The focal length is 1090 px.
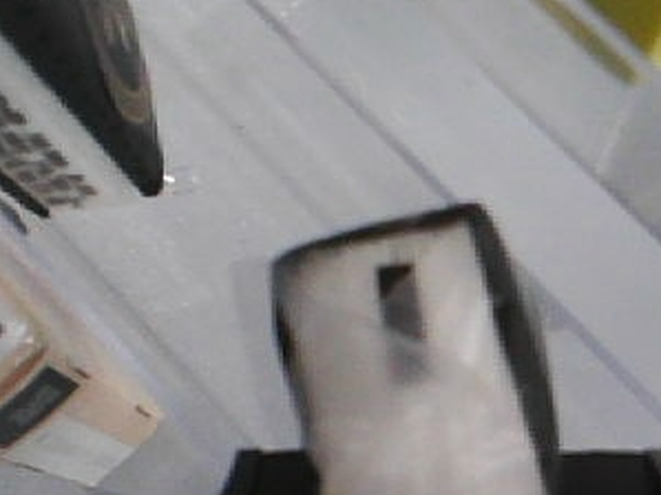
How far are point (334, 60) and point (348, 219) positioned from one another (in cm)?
4.4

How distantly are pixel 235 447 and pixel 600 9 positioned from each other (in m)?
0.167

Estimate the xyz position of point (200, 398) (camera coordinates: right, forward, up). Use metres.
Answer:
(-0.031, 0.262, -0.036)

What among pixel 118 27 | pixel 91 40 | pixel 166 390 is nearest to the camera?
pixel 91 40

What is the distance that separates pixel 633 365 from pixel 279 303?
0.557 feet

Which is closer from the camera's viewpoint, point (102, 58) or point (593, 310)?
point (102, 58)

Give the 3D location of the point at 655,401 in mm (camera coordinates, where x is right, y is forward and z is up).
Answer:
(78, 258, -37)

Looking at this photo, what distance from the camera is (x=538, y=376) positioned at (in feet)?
0.348

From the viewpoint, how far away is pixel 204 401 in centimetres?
26.2

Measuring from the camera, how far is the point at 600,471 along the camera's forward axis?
0.366ft

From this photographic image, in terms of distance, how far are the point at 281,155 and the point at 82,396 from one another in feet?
0.322

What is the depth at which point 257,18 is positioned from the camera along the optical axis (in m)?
0.291

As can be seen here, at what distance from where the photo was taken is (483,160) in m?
0.277

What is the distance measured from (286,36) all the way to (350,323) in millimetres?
194

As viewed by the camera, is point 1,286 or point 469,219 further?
point 1,286

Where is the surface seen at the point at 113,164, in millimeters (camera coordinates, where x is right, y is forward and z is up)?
(-35, 180, 13)

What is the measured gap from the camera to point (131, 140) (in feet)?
0.577

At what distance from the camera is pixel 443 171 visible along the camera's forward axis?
0.277 meters

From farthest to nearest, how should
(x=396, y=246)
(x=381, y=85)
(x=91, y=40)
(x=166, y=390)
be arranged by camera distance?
(x=381, y=85) > (x=166, y=390) > (x=91, y=40) > (x=396, y=246)

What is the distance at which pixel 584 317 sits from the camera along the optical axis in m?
0.264

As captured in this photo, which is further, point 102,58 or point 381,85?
point 381,85

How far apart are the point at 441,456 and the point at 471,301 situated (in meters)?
0.016

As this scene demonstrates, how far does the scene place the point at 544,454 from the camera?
0.335ft
